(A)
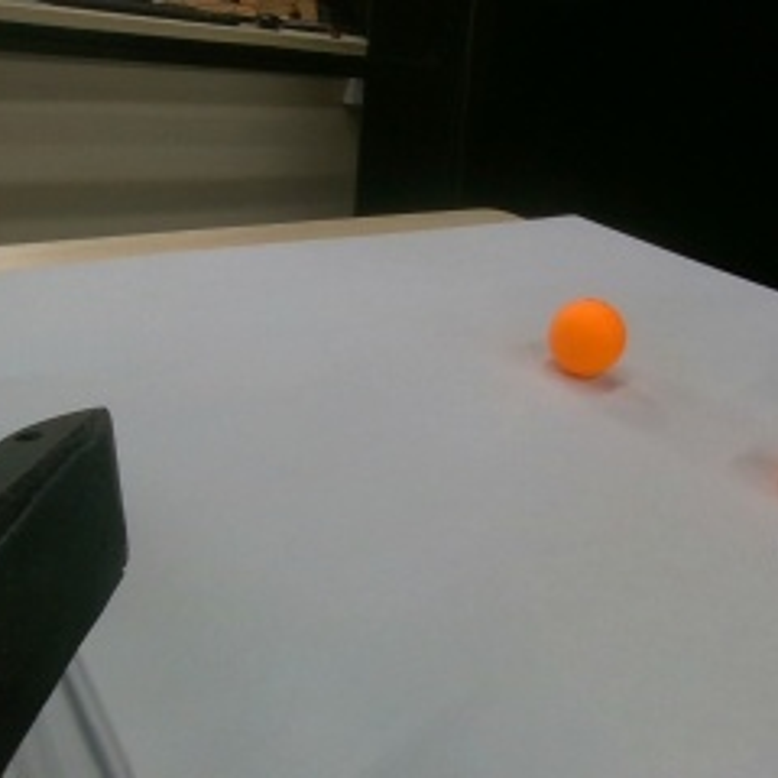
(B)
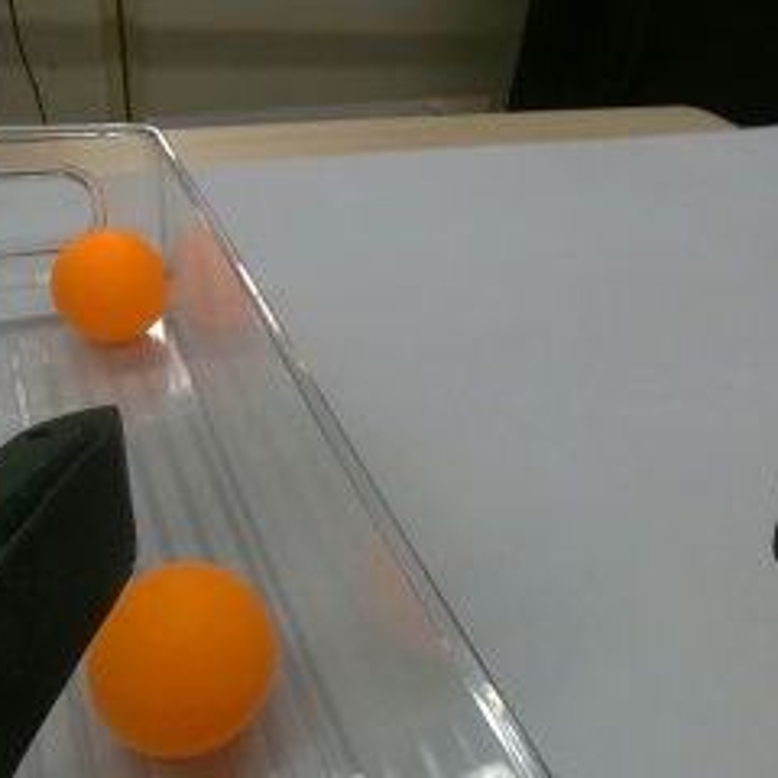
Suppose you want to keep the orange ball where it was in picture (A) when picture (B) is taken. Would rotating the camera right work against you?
yes
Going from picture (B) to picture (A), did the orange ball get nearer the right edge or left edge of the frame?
right edge
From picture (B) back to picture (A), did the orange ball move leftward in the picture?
no
